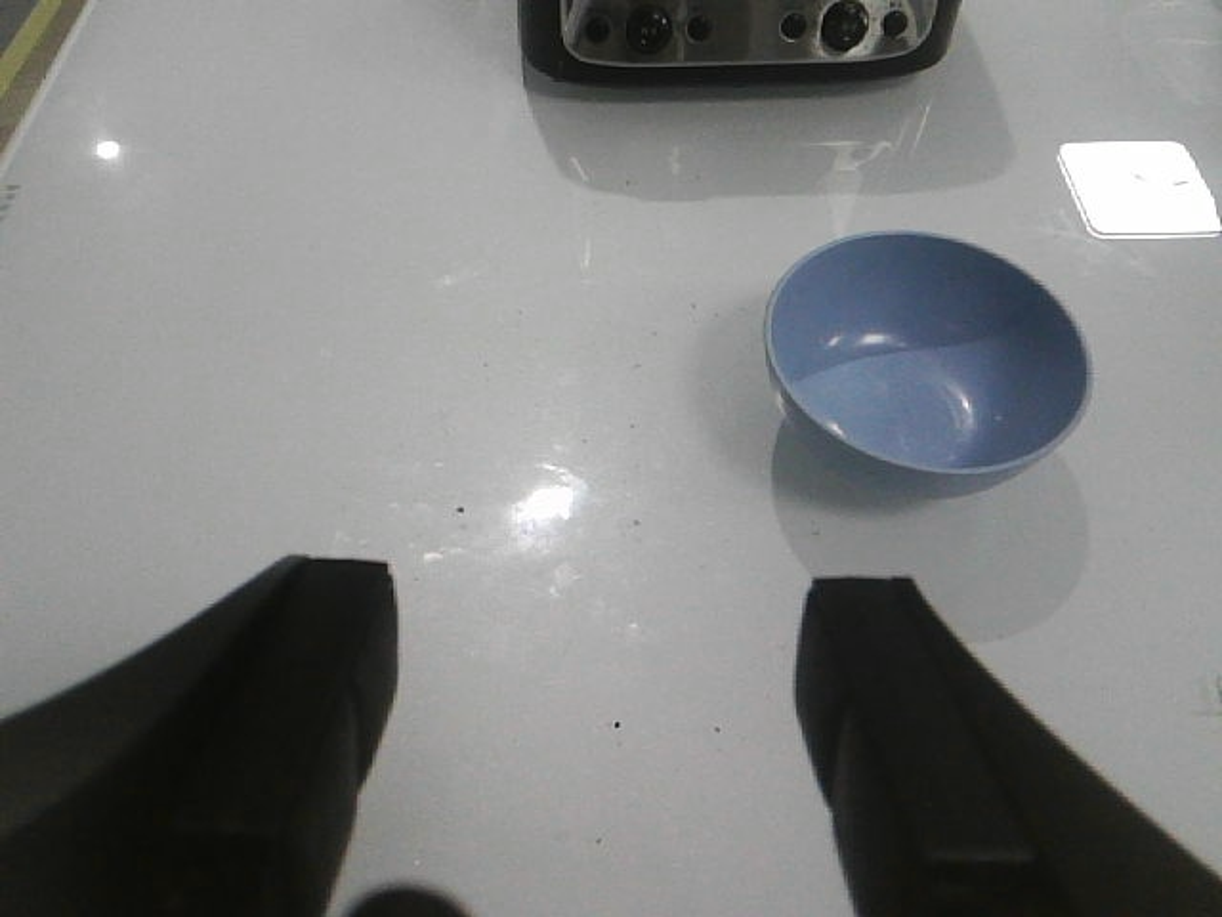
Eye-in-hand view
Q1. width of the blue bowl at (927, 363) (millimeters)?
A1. 133 mm.

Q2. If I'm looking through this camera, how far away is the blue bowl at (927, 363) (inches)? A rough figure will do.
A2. 18 in.

